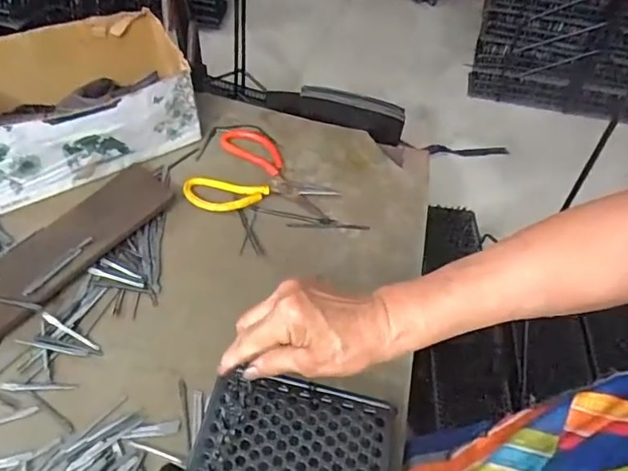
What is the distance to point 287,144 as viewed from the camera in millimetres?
719

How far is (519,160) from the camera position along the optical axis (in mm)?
1497

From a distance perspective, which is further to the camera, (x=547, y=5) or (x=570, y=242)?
(x=547, y=5)

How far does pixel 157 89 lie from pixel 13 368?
341 millimetres

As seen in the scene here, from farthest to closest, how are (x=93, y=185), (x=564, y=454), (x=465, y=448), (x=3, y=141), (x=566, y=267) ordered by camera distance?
(x=93, y=185), (x=3, y=141), (x=465, y=448), (x=564, y=454), (x=566, y=267)

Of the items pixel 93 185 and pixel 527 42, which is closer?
pixel 93 185

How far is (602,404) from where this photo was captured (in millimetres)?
415

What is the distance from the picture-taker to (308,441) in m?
0.398

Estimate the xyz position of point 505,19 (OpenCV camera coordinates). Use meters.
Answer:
(0.542, -0.614, 1.532)

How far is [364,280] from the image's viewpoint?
22.72 inches

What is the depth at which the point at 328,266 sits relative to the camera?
592 millimetres

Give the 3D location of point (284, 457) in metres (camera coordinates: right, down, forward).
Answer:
(-0.022, 0.166, 0.390)

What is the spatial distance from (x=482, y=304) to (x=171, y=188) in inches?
16.49

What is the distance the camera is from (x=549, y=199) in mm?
1323

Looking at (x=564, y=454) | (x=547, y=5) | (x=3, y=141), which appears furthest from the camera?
(x=547, y=5)

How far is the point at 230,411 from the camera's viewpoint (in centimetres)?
40.6

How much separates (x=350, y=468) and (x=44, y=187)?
49.0 centimetres

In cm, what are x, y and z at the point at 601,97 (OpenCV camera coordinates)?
(82.0, -39.4, 156.1)

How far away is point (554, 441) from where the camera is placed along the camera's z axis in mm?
418

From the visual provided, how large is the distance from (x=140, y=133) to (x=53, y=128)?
4.21 inches

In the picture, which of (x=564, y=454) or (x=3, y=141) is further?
(x=3, y=141)

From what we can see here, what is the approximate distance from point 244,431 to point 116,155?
406mm
